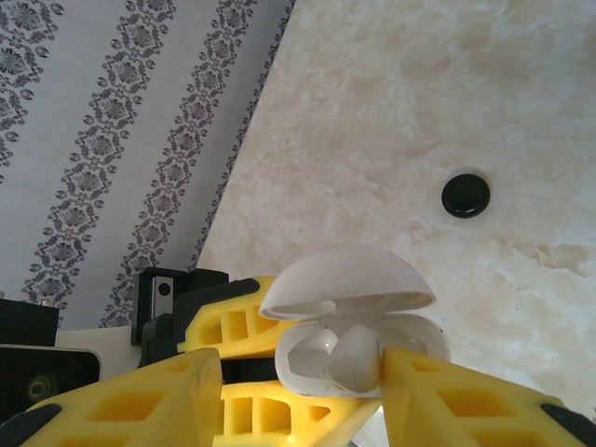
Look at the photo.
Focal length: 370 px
the small black round disc at (467, 193) left or right of hand: Right
TCP to the small black round disc at (467, 193) along tool axis: 29.7 cm
